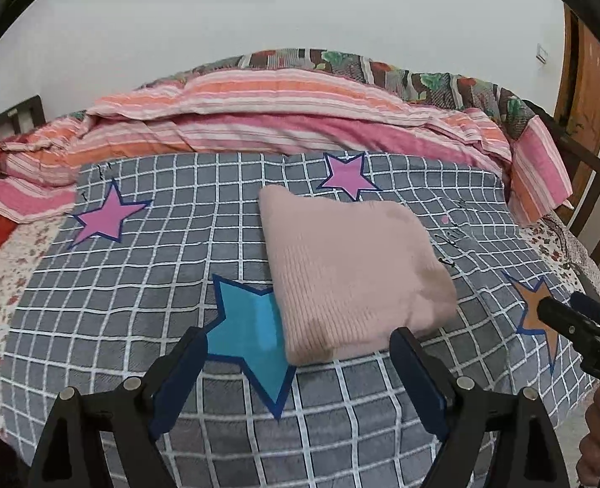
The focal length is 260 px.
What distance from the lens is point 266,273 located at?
31.3cm

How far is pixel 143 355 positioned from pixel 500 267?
1.715 feet

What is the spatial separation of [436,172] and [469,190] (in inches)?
4.23

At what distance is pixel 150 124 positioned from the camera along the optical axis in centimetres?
43.5

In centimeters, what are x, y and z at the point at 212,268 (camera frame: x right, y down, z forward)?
(-11.0, 3.0, 30.9)

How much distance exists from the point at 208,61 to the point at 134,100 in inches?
9.76

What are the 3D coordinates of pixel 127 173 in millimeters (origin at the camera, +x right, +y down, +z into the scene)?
(-348, -148, 423)

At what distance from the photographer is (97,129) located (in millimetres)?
426

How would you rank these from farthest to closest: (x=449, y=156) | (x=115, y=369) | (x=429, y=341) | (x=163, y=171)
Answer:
(x=449, y=156) → (x=163, y=171) → (x=429, y=341) → (x=115, y=369)

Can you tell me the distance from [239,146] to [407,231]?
1.150ft

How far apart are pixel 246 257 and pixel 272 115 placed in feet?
0.99

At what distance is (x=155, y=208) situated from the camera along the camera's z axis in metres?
0.41

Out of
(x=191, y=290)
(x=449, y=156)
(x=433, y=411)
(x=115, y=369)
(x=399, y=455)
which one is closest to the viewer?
(x=433, y=411)

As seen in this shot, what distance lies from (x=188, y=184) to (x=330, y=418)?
1.430 feet

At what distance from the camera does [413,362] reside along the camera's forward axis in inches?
3.28

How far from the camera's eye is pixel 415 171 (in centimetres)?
49.1

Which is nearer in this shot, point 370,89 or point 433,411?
point 433,411

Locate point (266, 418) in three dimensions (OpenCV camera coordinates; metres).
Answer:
(-0.028, 0.145, 0.179)

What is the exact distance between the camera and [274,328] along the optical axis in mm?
248

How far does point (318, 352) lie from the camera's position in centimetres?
20.2

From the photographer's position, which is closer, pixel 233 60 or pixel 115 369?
pixel 115 369

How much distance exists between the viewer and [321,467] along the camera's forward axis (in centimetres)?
15.6

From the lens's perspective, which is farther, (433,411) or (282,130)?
(282,130)
